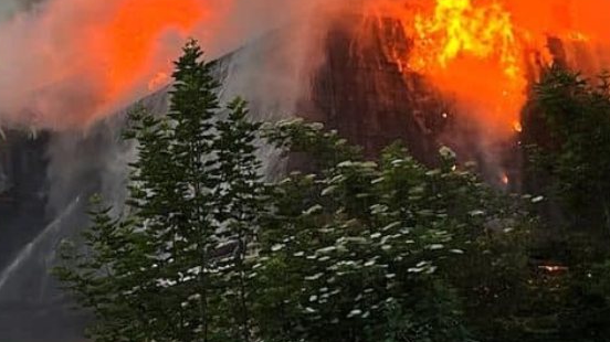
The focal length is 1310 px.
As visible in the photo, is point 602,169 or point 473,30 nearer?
point 602,169

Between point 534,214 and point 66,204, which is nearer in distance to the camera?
point 534,214

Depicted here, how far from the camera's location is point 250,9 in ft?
70.4

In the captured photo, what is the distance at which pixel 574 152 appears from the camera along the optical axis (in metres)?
16.1

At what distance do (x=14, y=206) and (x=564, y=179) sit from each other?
37.3 ft

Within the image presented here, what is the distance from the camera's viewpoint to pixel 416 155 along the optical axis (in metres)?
19.2

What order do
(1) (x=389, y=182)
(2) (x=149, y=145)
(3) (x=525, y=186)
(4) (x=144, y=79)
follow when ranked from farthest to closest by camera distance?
(4) (x=144, y=79) → (3) (x=525, y=186) → (1) (x=389, y=182) → (2) (x=149, y=145)

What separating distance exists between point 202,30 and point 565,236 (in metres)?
8.00

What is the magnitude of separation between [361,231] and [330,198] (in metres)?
1.17

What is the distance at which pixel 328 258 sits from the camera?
1428cm

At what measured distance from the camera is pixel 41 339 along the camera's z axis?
73.5 ft

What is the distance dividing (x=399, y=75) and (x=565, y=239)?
4170 millimetres

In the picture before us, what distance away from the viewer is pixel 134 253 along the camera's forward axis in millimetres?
12187

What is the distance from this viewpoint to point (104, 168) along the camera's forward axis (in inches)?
897

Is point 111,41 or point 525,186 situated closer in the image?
point 525,186

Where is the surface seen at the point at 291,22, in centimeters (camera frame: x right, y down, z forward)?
(-21, -223, 1964)

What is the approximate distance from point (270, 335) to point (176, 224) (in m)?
1.74

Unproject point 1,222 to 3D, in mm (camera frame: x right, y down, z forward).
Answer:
(-5521, 941, 23709)

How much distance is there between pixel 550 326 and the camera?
15763mm

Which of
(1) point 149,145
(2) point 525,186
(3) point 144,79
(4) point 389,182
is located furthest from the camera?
(3) point 144,79

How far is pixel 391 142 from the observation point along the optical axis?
1868 cm

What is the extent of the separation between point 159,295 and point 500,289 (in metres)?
5.41

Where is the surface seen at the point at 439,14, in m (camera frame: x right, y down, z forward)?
(2.05, -2.40, 20.19)
